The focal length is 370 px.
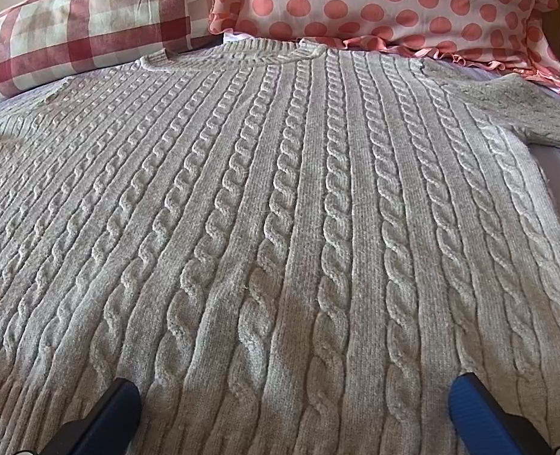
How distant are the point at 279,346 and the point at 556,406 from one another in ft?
0.337

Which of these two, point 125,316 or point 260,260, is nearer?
point 125,316

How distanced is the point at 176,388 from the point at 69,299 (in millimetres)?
68

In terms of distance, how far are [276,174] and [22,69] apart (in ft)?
1.511

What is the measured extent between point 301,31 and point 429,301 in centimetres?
40.6

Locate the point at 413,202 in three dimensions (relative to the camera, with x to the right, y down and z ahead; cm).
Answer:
(6.6, -1.3, 17.8)

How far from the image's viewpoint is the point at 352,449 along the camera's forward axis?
0.093 m

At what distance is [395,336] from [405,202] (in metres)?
0.080

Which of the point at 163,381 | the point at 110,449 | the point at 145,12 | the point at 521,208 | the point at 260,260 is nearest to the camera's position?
the point at 110,449

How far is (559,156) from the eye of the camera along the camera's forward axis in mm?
237

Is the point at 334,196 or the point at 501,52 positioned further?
the point at 501,52

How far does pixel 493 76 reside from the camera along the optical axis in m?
0.393

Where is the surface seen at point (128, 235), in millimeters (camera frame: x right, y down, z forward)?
(-72, 3, 167)

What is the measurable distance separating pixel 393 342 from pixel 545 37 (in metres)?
0.630

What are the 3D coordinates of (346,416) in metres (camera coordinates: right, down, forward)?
(0.020, 0.057, 0.101)

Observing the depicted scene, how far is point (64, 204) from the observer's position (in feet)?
0.634

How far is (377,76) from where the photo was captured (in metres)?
0.327

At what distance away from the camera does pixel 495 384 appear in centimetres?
10.3

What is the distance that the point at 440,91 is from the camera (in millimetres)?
293

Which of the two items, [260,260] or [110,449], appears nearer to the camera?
[110,449]

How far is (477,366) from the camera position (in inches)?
4.29

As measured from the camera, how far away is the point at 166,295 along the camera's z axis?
0.452 feet

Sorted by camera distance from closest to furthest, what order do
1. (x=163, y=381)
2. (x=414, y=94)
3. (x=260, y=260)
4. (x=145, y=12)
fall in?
(x=163, y=381)
(x=260, y=260)
(x=414, y=94)
(x=145, y=12)
